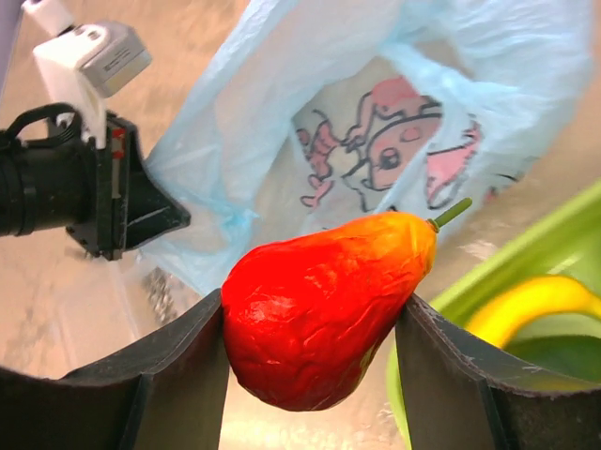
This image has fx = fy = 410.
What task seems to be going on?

Moving toy produce with a gripper

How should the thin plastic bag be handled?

Pinch it gently and avoid pulling hard, since thin plastic can tear.

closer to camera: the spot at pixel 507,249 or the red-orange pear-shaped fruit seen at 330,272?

The red-orange pear-shaped fruit seen at 330,272 is closer.

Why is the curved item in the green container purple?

It isn't purple; the curved item in the green container is yellow.

